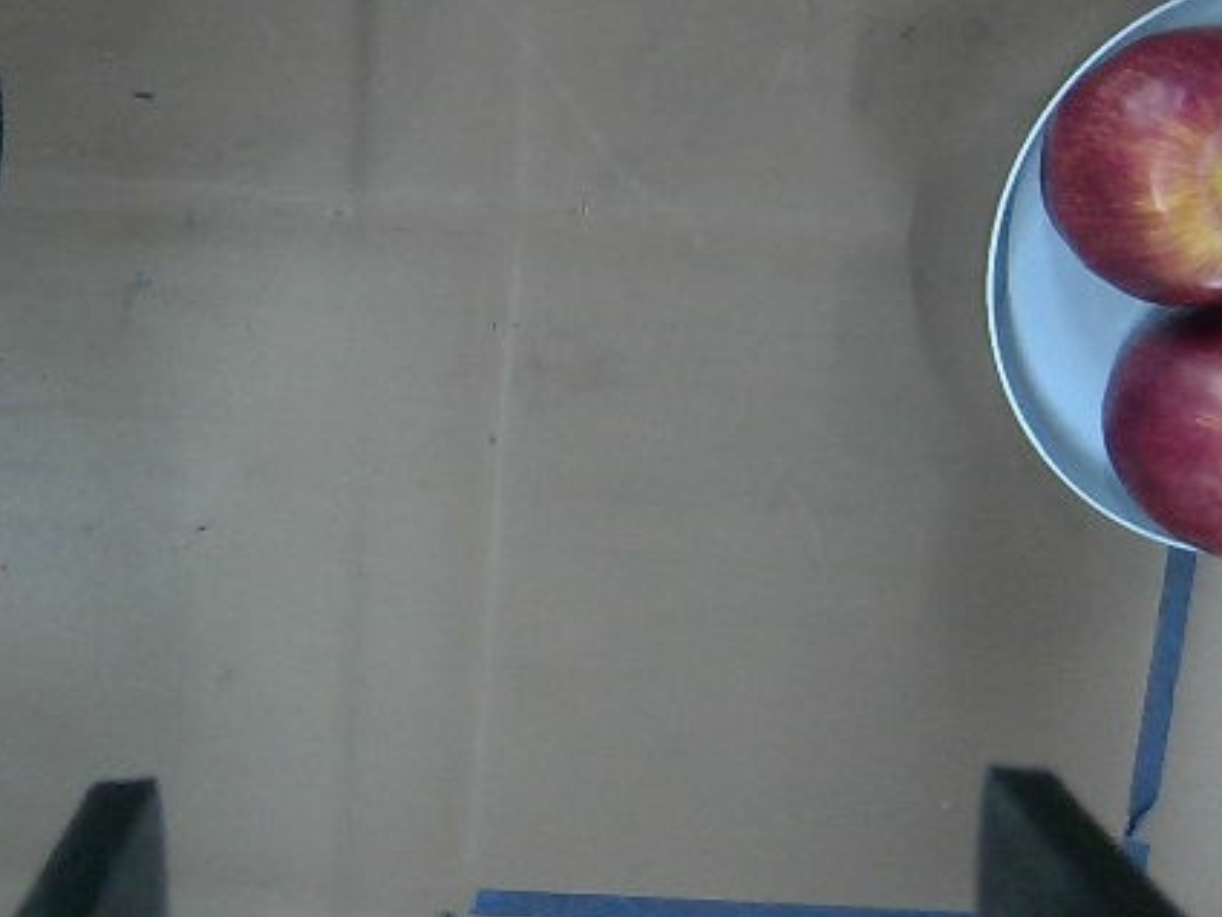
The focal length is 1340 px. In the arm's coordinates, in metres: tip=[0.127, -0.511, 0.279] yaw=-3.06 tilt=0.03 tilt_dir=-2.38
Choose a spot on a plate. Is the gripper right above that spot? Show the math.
Plate: pixel (1064, 324)
Going straight down, the gripper lands at: (491, 432)
Error right in the picture ≈ 0.181 m
Error up in the picture ≈ 0.032 m
Picture right, in the arm's axes = (cos(yaw), sin(yaw)) = (cos(-3.06), sin(-3.06)) = (-0.997, -0.082)
Picture up, in the arm's axes = (-sin(yaw), cos(yaw)) = (0.082, -0.997)
Move = error right × picture right + error up × picture up = 0.181 × (-0.997, -0.082) + 0.032 × (0.082, -0.997) = (-0.178, -0.047) m
New position = tip + move = (0.127, -0.511) + (-0.178, -0.047) = (-0.051, -0.558) m
Length of the move = √((-0.178)² + (-0.047)²) = 0.184 m
Lined up (within 0.02 m)? 0.184 ≥ 0.02, so no
